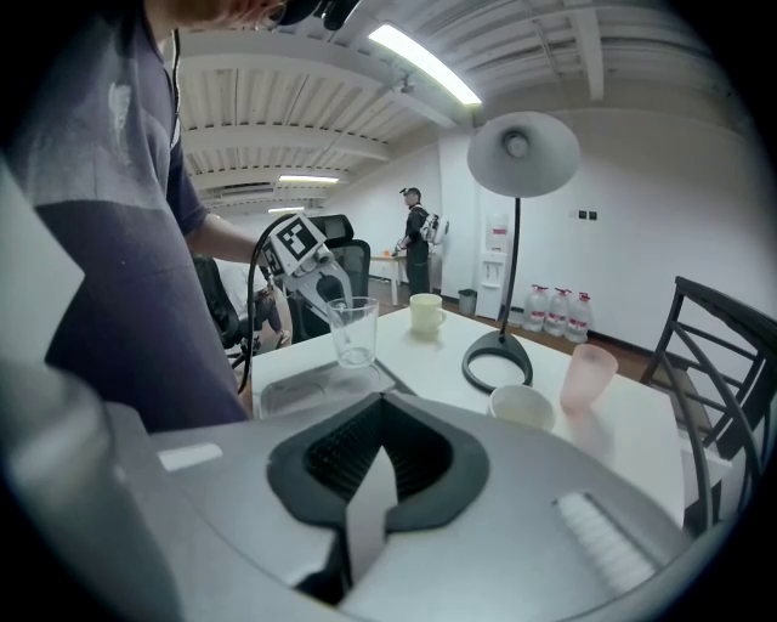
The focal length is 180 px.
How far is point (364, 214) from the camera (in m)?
3.943
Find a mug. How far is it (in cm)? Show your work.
Pixel: (427, 316)
Edges: (412, 314), (444, 314)
Apparent size = 444 - 412 = 32 px
Actual size ~ 8.7 cm
Depth = focal length * actual size / apparent size = 180 * 8.7 / 32 = 48.9 cm
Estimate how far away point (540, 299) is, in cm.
170.6
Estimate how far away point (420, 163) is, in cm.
262.4
